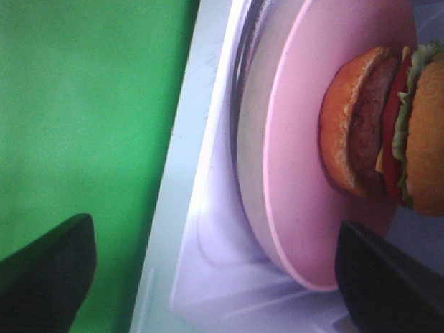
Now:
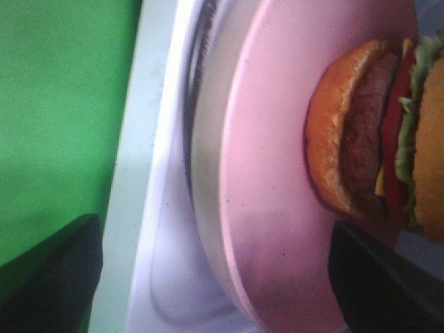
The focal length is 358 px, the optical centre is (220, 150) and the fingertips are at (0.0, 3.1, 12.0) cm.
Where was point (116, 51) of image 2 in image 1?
[174, 47]
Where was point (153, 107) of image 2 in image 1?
[207, 89]
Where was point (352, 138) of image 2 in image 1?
[359, 123]
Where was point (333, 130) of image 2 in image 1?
[343, 118]
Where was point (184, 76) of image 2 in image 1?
[232, 69]
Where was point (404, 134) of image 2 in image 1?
[400, 121]
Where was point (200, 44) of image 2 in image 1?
[246, 43]
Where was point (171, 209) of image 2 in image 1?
[215, 170]
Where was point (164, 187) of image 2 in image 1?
[212, 153]
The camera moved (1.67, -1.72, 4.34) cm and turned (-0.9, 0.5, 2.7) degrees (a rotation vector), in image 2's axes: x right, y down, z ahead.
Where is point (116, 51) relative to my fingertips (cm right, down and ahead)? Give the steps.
In image 1: (174, 47)
Lens distortion: small
Corrected for the turn = (174, 47) rotated by (0.9, -0.5, -2.7) degrees = (166, 43)
Shift in x = 166 - 116 = 50 px
Pixels from centre = 166 - 220 = -54 px
Depth = (focal length * move right - pixels from centre * move ahead) / shift = (358 * 1.67 - (-54) * 4.34) / 50 = (597.86 - (-234.36)) / 50 = 832.22 / 50 = 16.6 cm
Right of the camera = (x - centre x) * depth / focal length = (116 - 220) * 16.6 / 358 = -4.8 cm
Down from the camera = (y - centre y) * depth / focal length = (51 - 150) * 16.6 / 358 = -4.6 cm
From the fingertips = (right, down, depth) - fingertips = (-4.8, -4.6, 16.6) - (0.0, 3.1, 12.0) = (-4.8, -7.7, 4.6) cm
If I closed now, would that point be between the fingertips? no
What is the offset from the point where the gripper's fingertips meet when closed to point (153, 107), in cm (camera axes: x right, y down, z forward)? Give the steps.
In image 1: (207, 89)
Lens distortion: small
Corrected for the turn = (207, 89) rotated by (0.9, -0.5, -2.7) degrees = (201, 84)
Shift in x = 201 - 153 = 48 px
Pixels from centre = 201 - 220 = -19 px
Depth = (focal length * move right - pixels from centre * move ahead) / shift = (358 * 1.67 - (-19) * 4.34) / 48 = (597.86 - (-82.46)) / 48 = 680.32 / 48 = 14.2 cm
Right of the camera = (x - centre x) * depth / focal length = (153 - 220) * 14.2 / 358 = -2.7 cm
Down from the camera = (y - centre y) * depth / focal length = (107 - 150) * 14.2 / 358 = -1.7 cm
From the fingertips = (right, down, depth) - fingertips = (-2.7, -1.7, 14.2) - (0.0, 3.1, 12.0) = (-2.7, -4.8, 2.2) cm
If I closed now, would that point be between the fingertips? no
